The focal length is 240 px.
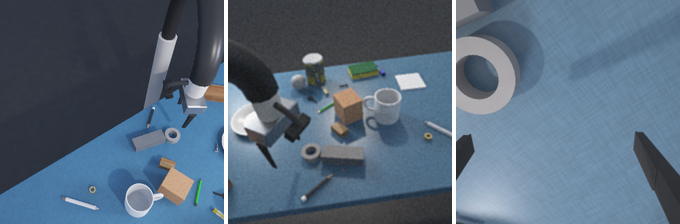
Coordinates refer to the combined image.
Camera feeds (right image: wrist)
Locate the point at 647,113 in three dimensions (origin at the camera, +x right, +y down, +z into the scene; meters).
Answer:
(0.065, 0.002, 0.201)

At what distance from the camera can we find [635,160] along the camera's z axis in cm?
21.8

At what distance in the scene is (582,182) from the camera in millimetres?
227

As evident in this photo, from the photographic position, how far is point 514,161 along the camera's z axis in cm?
21.8

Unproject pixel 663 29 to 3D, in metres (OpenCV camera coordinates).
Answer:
(0.069, -0.059, 0.177)

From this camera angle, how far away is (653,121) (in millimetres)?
204

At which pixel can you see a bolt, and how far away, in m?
(456,223), 0.236 m

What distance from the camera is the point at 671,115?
0.663 ft

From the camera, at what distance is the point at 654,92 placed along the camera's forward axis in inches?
7.66

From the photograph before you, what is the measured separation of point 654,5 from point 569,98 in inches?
3.55

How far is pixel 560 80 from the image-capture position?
19.0cm

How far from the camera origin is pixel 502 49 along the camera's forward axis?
0.164 m
